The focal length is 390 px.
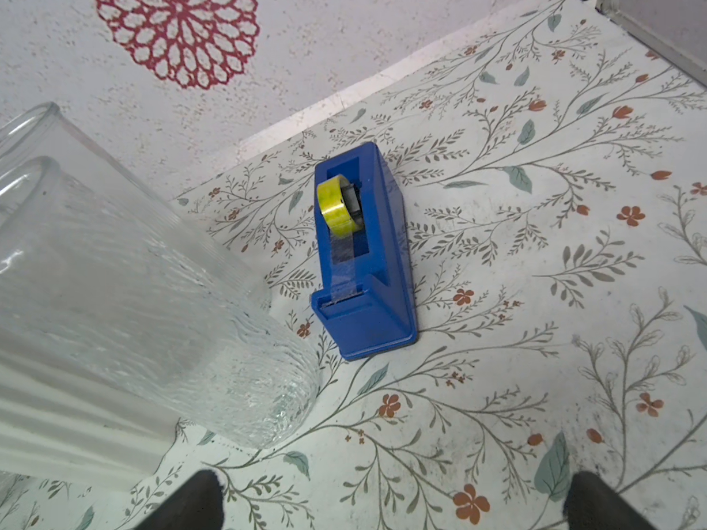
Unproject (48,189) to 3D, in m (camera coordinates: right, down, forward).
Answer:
(-0.119, -0.028, 0.168)

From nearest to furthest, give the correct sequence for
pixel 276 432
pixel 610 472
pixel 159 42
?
pixel 610 472, pixel 276 432, pixel 159 42

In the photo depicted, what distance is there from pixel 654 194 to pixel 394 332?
0.205 metres

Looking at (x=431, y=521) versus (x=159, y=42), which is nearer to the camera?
(x=431, y=521)

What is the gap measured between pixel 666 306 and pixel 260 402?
25.7 centimetres

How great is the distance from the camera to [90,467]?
305 millimetres

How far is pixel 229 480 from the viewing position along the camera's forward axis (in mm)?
291

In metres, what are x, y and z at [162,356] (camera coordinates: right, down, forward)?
(-0.095, 0.044, 0.208)

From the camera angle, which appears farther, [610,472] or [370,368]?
[370,368]

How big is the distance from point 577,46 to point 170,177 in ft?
1.830

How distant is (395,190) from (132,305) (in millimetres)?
224

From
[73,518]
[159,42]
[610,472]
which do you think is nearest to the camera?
[610,472]

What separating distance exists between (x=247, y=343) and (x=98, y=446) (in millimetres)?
154

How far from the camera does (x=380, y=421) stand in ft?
0.847

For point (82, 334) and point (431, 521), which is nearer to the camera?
point (82, 334)

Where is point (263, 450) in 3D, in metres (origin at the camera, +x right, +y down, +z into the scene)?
(-0.065, 0.128, 0.291)

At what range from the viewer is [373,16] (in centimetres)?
48.9

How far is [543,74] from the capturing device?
1.230 ft

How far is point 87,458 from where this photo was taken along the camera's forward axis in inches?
11.80

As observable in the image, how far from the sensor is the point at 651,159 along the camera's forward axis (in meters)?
0.267

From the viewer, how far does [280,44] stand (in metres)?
0.505

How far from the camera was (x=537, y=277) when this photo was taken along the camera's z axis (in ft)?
0.851

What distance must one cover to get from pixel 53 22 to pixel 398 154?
409mm
